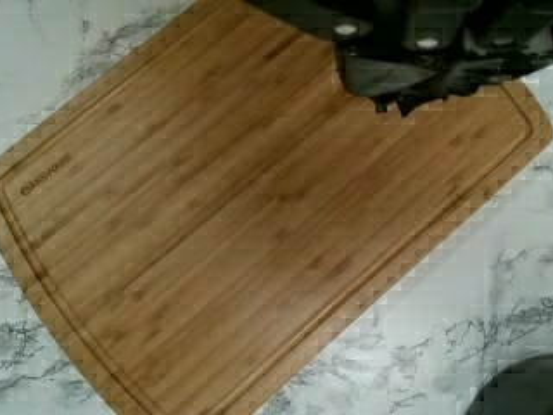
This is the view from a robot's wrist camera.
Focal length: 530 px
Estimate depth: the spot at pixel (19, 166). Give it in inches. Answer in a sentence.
The spot at pixel (19, 166) sits 18.4 inches from the camera.
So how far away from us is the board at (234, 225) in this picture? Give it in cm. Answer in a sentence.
From the lens, the board at (234, 225) is about 43.4 centimetres away.
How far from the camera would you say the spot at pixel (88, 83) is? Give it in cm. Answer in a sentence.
The spot at pixel (88, 83) sits 47.9 centimetres from the camera.
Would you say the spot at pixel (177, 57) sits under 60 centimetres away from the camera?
Yes.
